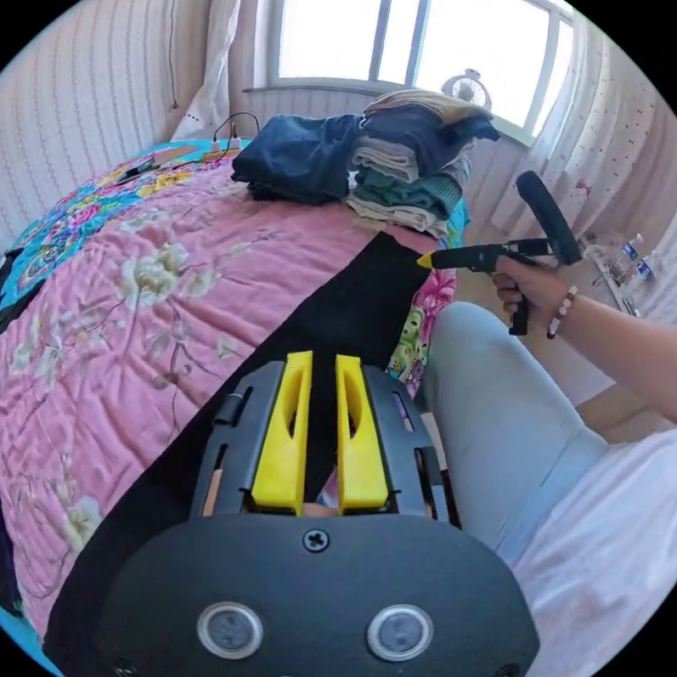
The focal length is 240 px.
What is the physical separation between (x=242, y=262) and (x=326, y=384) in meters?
0.33

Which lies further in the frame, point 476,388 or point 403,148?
point 403,148

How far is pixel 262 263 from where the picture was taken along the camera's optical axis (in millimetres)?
485

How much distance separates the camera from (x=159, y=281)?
1.451ft

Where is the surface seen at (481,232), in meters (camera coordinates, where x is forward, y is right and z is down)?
(1.733, 1.218, -0.910)

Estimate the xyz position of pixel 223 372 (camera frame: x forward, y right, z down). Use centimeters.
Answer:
(34.7, -18.0, 5.2)

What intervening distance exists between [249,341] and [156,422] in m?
0.20

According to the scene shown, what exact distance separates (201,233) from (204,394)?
0.47 metres

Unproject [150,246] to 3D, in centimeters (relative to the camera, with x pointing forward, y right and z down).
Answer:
(50.7, -51.0, -26.2)

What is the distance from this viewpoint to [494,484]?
275 millimetres

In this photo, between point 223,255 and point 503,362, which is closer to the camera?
point 503,362

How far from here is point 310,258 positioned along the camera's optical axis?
20.17 inches

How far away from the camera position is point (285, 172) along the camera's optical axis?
59.0cm

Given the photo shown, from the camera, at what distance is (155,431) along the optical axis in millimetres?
273

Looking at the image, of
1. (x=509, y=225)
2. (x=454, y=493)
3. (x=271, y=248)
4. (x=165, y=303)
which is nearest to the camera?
(x=454, y=493)

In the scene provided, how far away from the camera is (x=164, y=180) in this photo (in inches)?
32.64

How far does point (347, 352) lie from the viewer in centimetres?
38.9

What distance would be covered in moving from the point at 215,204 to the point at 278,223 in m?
0.28

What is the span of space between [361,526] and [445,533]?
0.075ft

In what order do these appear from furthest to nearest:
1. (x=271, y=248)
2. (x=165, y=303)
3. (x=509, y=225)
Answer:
(x=509, y=225)
(x=271, y=248)
(x=165, y=303)

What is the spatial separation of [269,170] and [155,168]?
1084 millimetres

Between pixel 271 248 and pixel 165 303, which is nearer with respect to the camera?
pixel 165 303

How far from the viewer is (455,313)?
1.714ft
